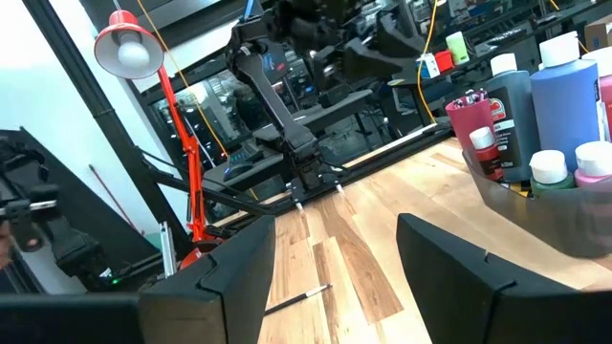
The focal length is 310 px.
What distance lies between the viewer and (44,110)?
300.1cm

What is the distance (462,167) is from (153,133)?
3656 mm

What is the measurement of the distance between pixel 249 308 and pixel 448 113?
51.0cm

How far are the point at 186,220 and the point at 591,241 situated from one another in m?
0.680

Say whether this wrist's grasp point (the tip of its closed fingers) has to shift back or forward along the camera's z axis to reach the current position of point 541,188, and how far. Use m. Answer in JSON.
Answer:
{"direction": "forward", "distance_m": 0.189}

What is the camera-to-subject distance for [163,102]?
3557mm

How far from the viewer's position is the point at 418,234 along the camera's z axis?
8.8 centimetres

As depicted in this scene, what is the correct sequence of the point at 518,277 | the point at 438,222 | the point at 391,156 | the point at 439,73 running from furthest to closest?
the point at 439,73, the point at 391,156, the point at 438,222, the point at 518,277

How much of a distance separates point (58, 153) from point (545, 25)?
439.8 cm

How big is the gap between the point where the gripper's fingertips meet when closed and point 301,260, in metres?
0.437

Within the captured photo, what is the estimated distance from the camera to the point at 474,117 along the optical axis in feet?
1.554

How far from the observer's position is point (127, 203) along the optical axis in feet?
11.169

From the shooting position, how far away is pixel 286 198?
82.6cm

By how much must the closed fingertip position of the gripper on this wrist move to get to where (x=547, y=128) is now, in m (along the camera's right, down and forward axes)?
(0.225, -0.062, 0.201)

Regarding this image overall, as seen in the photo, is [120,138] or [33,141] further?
[33,141]

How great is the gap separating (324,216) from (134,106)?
3535 millimetres

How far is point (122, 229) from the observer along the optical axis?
2.771m

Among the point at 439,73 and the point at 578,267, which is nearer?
the point at 578,267

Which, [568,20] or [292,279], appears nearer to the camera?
[292,279]

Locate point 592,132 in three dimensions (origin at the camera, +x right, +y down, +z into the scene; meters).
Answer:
(0.259, -0.037, 0.286)

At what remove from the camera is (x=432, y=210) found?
1.629 feet

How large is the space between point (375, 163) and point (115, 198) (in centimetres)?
345.1

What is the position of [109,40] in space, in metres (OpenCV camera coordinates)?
(-0.396, -0.256, 0.601)

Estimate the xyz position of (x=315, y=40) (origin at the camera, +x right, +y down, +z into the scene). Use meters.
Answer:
(0.004, -0.202, 0.477)

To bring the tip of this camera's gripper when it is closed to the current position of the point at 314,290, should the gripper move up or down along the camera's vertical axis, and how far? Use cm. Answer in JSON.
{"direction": "down", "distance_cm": 14.6}

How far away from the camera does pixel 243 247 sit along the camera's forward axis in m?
0.078

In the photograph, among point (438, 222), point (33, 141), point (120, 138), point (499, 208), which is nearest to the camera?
point (499, 208)
